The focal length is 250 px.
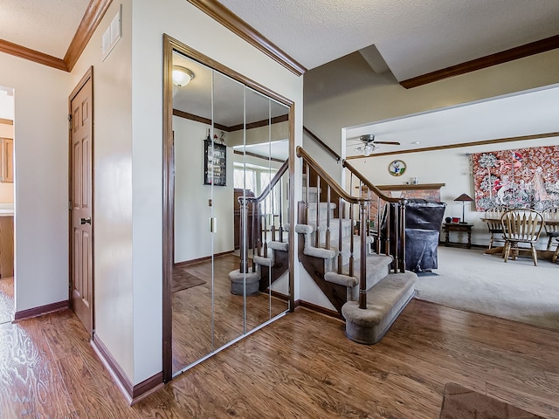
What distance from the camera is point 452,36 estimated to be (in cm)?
213

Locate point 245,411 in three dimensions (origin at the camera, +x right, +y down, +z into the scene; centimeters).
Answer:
(-17, 103, 126)

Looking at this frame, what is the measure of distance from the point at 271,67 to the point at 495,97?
90.0 inches

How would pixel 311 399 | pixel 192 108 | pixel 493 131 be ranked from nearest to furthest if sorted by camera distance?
pixel 311 399, pixel 192 108, pixel 493 131

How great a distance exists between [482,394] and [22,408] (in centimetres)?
246

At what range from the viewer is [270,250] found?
238cm

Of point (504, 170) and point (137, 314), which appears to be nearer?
point (137, 314)

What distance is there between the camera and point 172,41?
146cm

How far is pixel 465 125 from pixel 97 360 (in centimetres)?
655

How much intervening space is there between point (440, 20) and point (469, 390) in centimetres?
255

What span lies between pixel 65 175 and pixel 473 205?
26.1 ft

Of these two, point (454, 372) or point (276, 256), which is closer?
point (454, 372)

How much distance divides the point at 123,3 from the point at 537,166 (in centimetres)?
776

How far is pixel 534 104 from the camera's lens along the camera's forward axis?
392 cm

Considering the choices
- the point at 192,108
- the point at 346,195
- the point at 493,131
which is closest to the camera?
the point at 192,108

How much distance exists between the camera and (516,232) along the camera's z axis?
4578mm

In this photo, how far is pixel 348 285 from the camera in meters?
2.15

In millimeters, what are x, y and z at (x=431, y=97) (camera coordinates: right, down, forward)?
(1724, -1277, 2814)

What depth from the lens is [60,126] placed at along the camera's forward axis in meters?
2.37

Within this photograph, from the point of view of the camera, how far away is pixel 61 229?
241 cm

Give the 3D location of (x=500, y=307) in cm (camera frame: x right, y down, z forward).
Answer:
(228, 101, 254)

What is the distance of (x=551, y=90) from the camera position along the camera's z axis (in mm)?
3404

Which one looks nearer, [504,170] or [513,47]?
[513,47]
